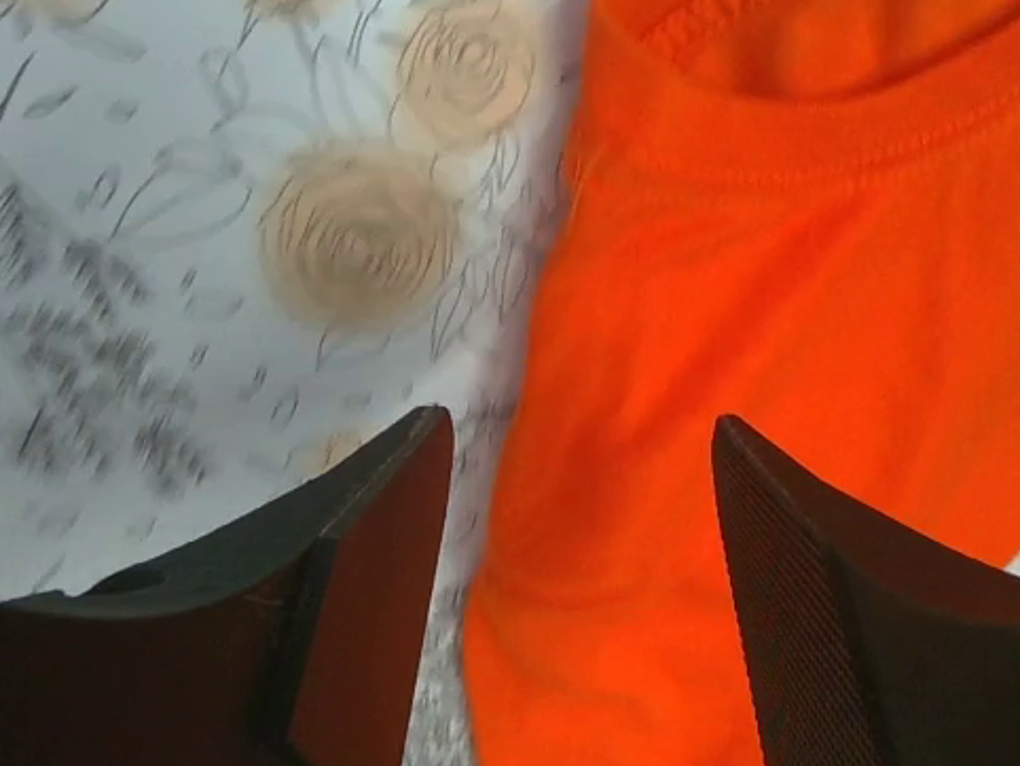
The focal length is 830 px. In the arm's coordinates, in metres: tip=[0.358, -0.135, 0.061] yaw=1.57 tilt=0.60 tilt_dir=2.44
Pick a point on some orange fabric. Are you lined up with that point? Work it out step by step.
Orange fabric: pixel (921, 153)
Spot straight below the gripper: (492, 328)
Offset right in the image: about 0.101 m
Offset up in the image: about 0.035 m
Image right, in the arm's axes = (cos(yaw), sin(yaw)) = (cos(1.57), sin(1.57)) = (0.001, 1.000)
Image up, in the arm's axes = (-sin(yaw), cos(yaw)) = (-1.000, 0.001)
Move = offset right * image right + offset up * image up = 0.101 * (0.001, 1.000) + 0.035 * (-1.000, 0.001) = (-0.035, 0.101) m
Target = tip + move = (0.358, -0.135) + (-0.035, 0.101) = (0.323, -0.034) m
Distance to move = sqrt((-0.035)^2 + 0.101^2) = 0.107 m
Lined up (within 0.02 m)? 0.107 >= 0.02, so no
